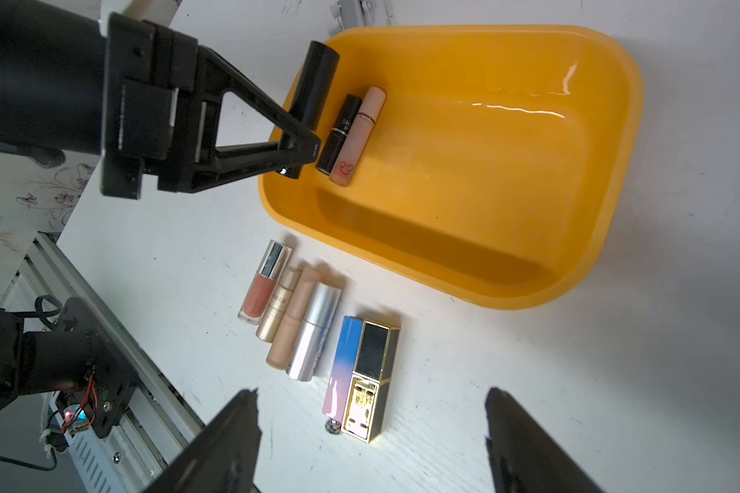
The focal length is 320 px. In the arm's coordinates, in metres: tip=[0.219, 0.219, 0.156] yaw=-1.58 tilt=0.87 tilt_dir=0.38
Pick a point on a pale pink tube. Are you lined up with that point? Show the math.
Pale pink tube: pixel (358, 135)
Spot straight below the gripper: (454, 370)
Offset right in the picture ≈ -0.068 m
Offset up in the picture ≈ 0.185 m
Picture right, in the arm's axes = (cos(yaw), sin(yaw)) = (cos(-1.58), sin(-1.58)) = (-0.009, -1.000)
Picture up, in the arm's axes = (-sin(yaw), cos(yaw)) = (1.000, -0.009)
Move = offset right · picture right + offset up · picture up = -0.068 · (-0.009, -1.000) + 0.185 · (1.000, -0.009) = (0.186, 0.066) m
Target = tip + move = (0.219, 0.219) + (0.186, 0.066) = (0.405, 0.285) m
Length of the move = √(0.186² + 0.066²) = 0.197 m
Lined up (within 0.02 m)? 0.197 ≥ 0.02, so no
